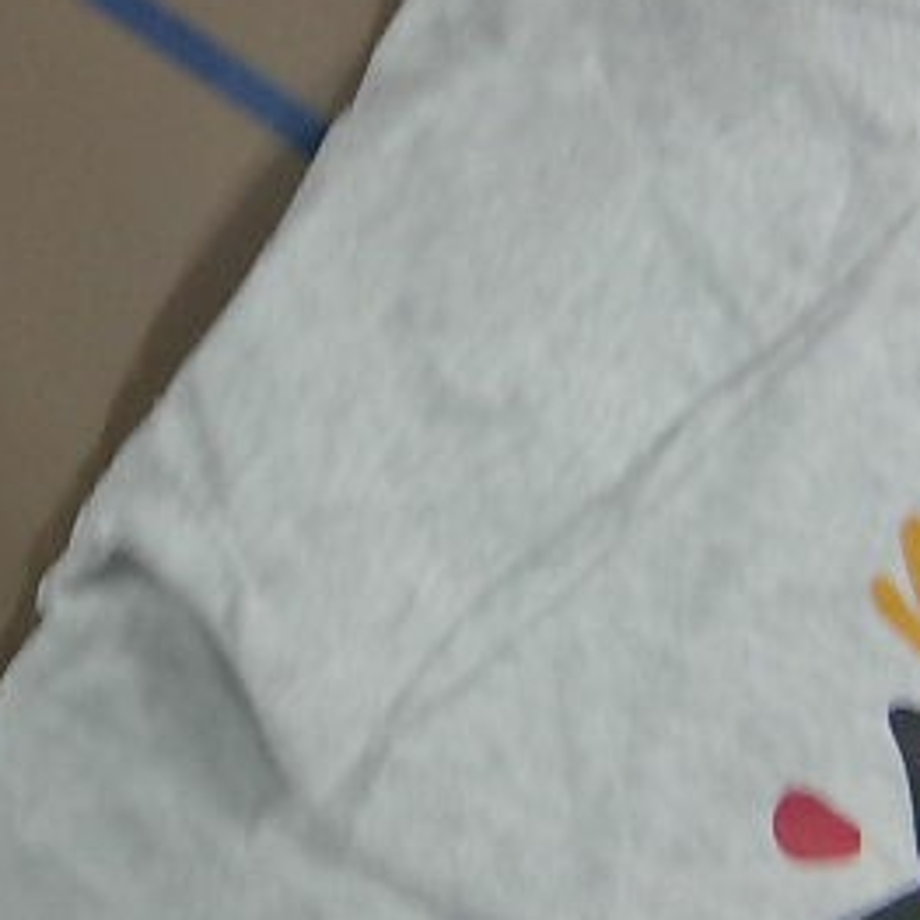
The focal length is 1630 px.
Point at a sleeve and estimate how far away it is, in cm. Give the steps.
Pixel: (561, 215)
Opposite edges: (319, 159), (696, 402)
Apparent span = sqrt((696 - 319)^2 + (402 - 159)^2) = 449 px
Actual span: about 10.3 cm
Distance from the camera = focal length * actual span / apparent span = 1630 * 10.3 / 449 = 37.4 cm
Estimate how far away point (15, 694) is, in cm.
31.7
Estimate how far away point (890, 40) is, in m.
0.415
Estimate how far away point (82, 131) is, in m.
0.345
